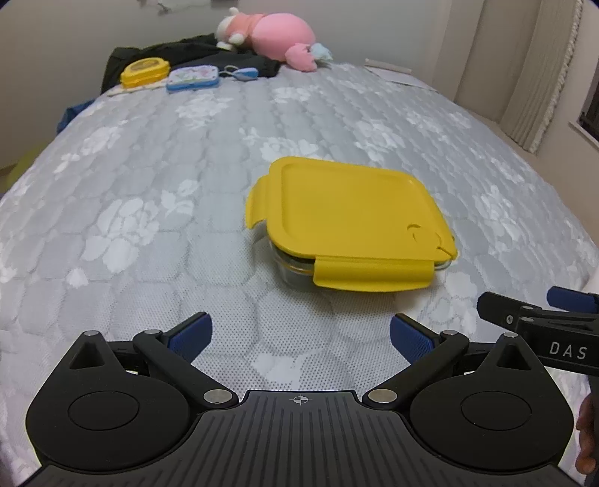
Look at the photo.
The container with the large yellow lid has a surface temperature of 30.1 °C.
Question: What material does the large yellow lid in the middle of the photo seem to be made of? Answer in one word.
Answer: Plastic

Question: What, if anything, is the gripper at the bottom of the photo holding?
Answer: The gripper isn't holding anything.

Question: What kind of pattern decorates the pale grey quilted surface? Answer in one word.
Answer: Floral

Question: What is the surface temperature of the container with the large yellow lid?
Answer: Its surface temperature is 30.1 °C.

Question: i need the depth for the small yellow lidded box at (143, 71)
Answer: approx. 62.1 cm

